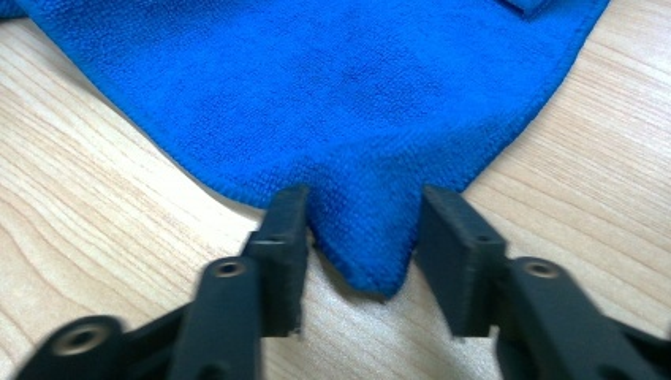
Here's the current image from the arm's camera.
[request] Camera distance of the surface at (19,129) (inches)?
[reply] 5.3
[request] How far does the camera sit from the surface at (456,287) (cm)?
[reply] 7.2
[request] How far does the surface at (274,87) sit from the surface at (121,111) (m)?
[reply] 0.063
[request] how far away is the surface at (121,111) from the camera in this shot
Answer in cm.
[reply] 13.9
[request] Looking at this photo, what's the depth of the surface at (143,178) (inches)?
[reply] 4.9
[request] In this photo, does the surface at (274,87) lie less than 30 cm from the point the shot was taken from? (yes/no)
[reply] Yes.
